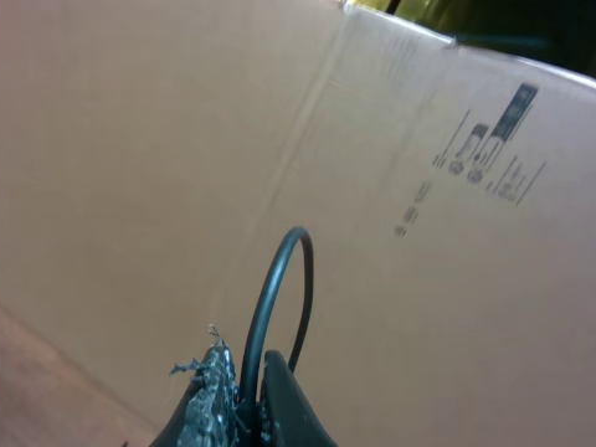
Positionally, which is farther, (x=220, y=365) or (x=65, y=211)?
(x=65, y=211)

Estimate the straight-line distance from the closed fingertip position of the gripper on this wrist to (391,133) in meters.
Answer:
0.488

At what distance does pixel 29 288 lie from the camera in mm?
753

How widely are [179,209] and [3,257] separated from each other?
1.442 feet

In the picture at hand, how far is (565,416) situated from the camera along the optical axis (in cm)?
52.3

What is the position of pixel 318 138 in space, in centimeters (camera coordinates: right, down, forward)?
(2.7, -11.9, 56.7)

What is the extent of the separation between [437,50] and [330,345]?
1.377 feet

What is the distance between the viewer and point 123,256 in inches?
26.81

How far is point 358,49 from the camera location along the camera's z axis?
0.539 meters

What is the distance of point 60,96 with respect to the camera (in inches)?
26.87

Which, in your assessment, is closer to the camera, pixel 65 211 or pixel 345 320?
pixel 345 320

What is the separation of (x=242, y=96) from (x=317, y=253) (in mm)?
257

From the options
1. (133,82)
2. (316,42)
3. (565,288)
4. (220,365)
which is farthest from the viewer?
(133,82)

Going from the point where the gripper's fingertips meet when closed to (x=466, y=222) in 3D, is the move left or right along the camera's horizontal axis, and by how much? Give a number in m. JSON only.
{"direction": "right", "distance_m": 0.219}

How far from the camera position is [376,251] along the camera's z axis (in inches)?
22.17

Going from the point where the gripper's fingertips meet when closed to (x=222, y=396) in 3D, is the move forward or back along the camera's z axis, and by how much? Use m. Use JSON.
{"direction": "back", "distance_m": 0.027}

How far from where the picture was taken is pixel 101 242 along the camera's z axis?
692 mm

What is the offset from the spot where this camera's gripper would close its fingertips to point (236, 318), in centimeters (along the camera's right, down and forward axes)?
(-8.8, 11.7, 54.0)

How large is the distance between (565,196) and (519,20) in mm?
2207

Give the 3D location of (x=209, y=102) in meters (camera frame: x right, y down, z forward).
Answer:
(-0.137, -0.186, 0.606)

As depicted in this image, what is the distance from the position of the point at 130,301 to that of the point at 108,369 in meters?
0.150

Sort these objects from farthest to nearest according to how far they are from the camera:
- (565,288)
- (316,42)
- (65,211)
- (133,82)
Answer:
1. (65,211)
2. (133,82)
3. (316,42)
4. (565,288)

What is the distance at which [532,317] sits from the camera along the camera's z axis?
519mm

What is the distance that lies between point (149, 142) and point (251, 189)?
0.196 meters

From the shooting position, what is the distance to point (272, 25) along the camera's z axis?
22.33 inches

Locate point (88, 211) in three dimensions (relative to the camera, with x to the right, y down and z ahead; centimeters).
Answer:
(-37.9, -2.1, 69.2)

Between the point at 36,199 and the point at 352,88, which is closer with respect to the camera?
the point at 352,88
